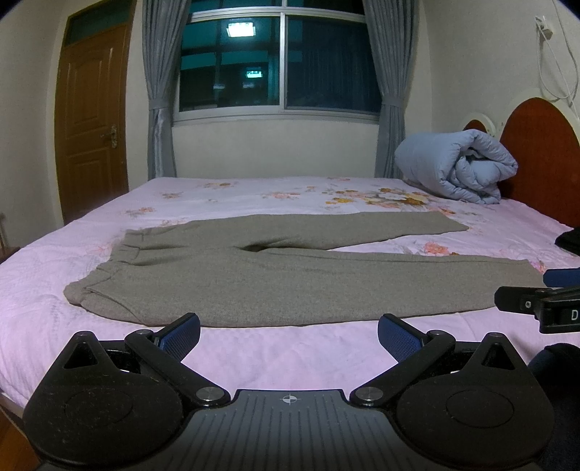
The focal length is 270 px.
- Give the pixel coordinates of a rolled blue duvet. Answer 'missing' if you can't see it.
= column 457, row 167
